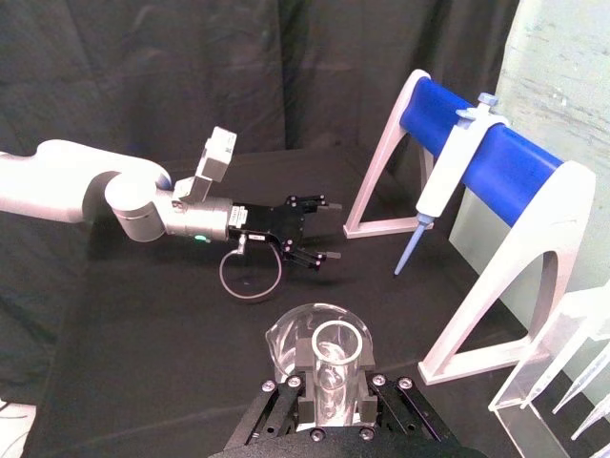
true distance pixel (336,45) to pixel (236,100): 24.5 cm
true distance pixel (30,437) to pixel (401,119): 58.7 cm
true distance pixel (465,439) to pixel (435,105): 38.6 cm
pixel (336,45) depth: 79.6 cm
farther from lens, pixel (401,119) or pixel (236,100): pixel (236,100)
